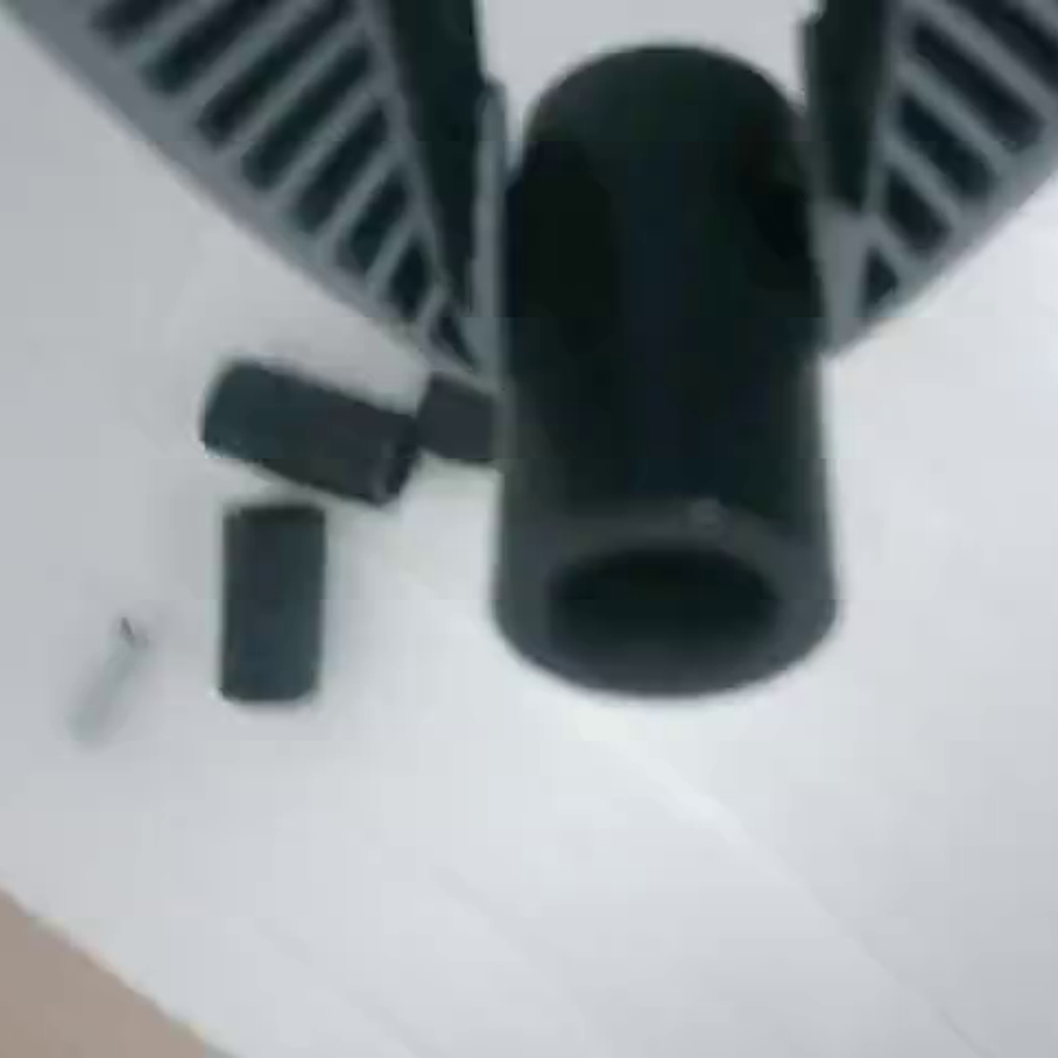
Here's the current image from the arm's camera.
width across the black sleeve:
3.6 cm
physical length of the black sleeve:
7.8 cm
